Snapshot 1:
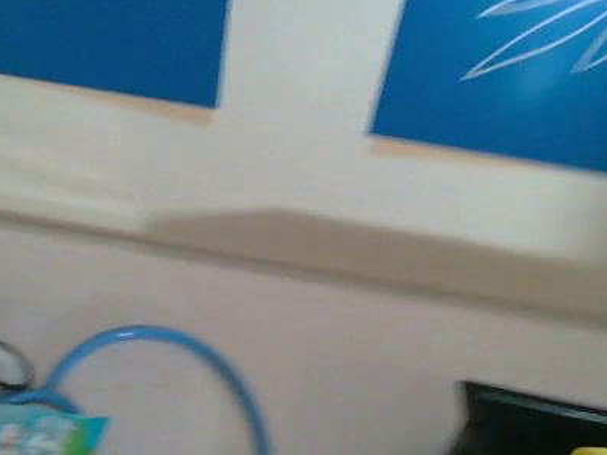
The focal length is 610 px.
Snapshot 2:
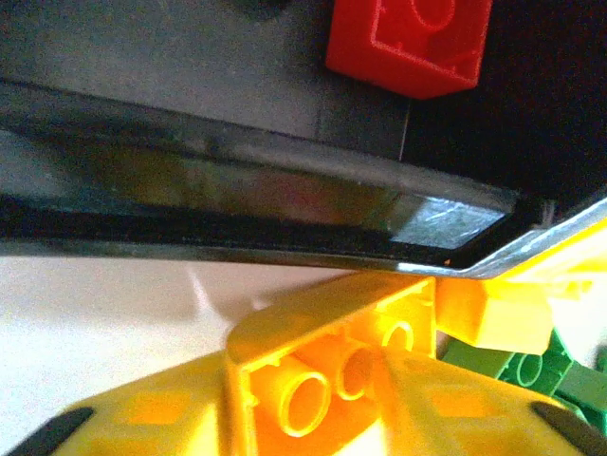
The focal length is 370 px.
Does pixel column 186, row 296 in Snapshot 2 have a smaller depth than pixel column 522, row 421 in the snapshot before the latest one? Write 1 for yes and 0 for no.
1
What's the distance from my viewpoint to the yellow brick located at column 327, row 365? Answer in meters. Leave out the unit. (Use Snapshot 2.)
0.084
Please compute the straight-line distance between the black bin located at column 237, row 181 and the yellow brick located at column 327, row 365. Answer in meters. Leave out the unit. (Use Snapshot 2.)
0.051
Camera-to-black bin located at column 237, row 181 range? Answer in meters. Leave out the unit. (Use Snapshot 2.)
0.052
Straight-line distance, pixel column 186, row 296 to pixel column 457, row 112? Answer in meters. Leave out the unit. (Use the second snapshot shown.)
0.082
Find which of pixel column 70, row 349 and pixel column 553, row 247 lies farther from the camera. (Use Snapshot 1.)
pixel column 553, row 247
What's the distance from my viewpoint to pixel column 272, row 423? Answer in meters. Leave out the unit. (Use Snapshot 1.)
0.404
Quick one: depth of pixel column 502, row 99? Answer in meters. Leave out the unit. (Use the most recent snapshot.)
0.084
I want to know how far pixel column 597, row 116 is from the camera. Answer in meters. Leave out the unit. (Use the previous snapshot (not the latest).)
0.494
